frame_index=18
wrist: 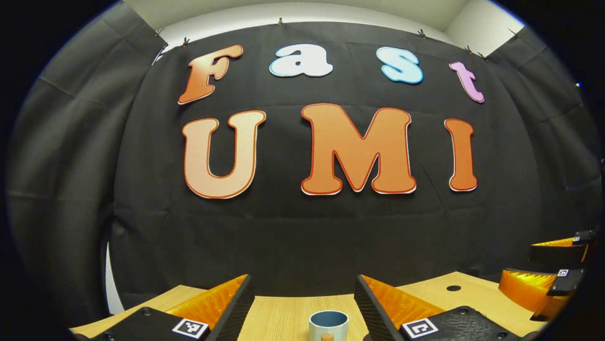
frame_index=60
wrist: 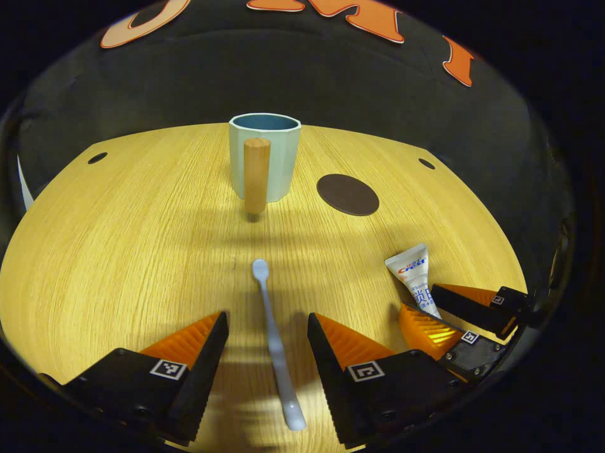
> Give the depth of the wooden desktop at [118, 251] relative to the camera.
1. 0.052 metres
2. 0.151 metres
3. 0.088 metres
2
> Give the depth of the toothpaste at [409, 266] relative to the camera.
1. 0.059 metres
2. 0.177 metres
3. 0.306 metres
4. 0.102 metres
2
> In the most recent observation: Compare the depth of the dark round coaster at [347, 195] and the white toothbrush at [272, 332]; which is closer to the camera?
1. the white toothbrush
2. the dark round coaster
1
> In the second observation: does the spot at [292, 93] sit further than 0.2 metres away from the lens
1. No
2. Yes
2
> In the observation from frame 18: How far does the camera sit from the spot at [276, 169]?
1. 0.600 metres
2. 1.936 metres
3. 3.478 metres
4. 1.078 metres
1
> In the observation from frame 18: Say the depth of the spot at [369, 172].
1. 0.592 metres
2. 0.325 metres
1
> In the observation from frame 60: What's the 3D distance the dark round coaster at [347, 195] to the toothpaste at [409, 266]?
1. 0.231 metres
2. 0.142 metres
2
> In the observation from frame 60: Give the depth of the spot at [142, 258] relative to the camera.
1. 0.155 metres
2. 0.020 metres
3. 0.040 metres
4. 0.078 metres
1
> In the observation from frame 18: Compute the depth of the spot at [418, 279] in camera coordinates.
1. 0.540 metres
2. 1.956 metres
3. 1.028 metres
1
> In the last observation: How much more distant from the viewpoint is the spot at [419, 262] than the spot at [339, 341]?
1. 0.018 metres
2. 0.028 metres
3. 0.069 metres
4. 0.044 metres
3
